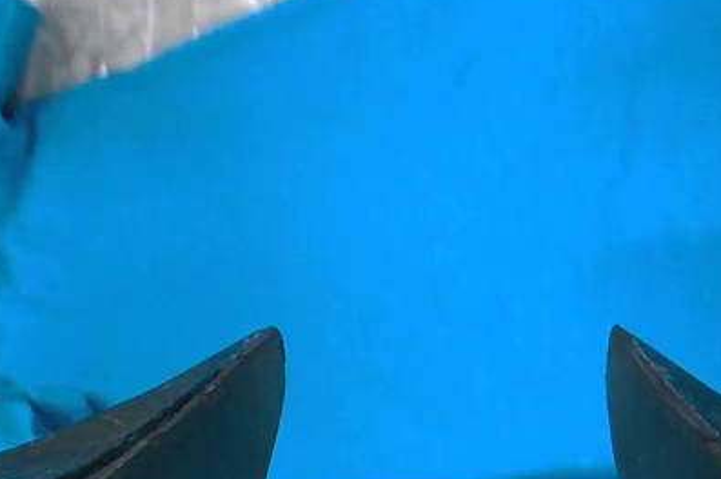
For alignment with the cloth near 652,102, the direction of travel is right.
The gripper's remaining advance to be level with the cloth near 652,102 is 4.8 inches.
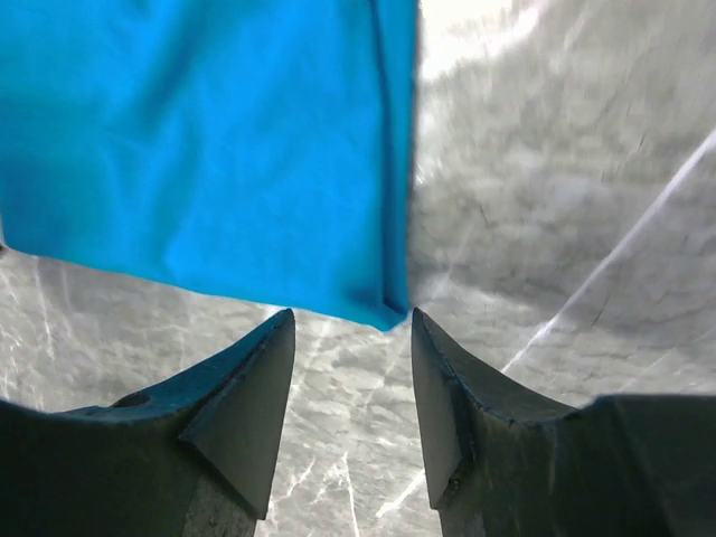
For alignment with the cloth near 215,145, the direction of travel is left.
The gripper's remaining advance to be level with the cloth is 2.6 inches.
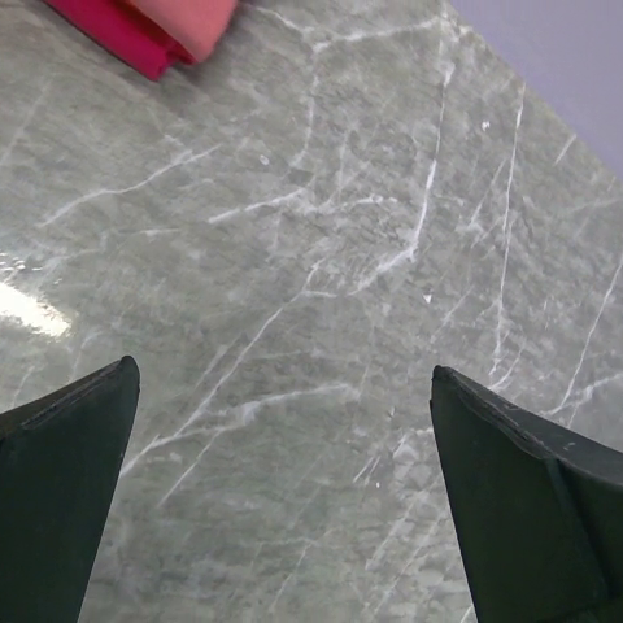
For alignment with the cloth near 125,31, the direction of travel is left.
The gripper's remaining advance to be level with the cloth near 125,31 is 9.6 inches.
